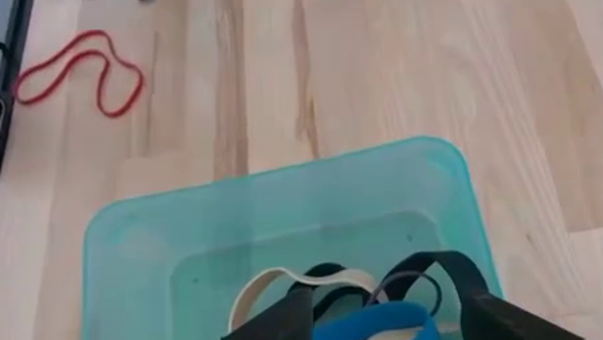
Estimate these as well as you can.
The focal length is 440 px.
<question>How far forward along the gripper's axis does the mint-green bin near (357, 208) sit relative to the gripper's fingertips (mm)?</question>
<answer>The axial distance from the jaws to the mint-green bin near (357, 208) is 157 mm.</answer>
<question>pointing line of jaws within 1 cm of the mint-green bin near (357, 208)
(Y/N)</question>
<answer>N.</answer>
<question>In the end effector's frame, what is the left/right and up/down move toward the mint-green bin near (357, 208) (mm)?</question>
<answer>To line the gripper up with the mint-green bin near (357, 208) in its own frame, it should move 2 mm to the left and 25 mm down.</answer>
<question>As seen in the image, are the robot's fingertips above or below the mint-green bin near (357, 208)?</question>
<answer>In the image, the robot's fingertips are below the mint-green bin near (357, 208).</answer>
